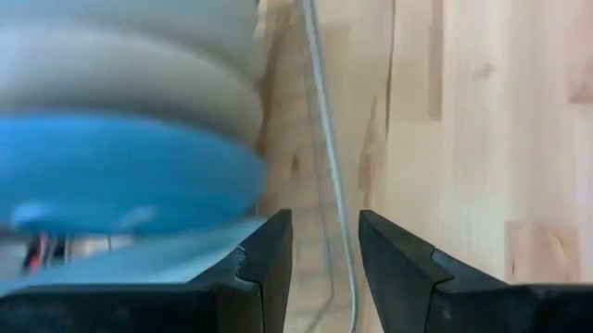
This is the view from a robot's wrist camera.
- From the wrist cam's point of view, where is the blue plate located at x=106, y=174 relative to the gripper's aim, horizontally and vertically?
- 4.0 in to the left and 0.2 in up should do it.
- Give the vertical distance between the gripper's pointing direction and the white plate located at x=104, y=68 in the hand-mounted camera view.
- Jog 2.1 in up.
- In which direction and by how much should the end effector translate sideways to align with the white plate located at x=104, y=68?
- Estimate: 4.0 in to the left.
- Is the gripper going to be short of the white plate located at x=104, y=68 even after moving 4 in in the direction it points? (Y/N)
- N
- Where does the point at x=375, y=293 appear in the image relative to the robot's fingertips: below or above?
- In the image, the point at x=375, y=293 is below the robot's fingertips.
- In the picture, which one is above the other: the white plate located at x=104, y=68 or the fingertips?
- In the picture, the white plate located at x=104, y=68 is above the fingertips.
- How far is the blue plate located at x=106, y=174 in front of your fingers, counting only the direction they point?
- Roughly 1.4 in.
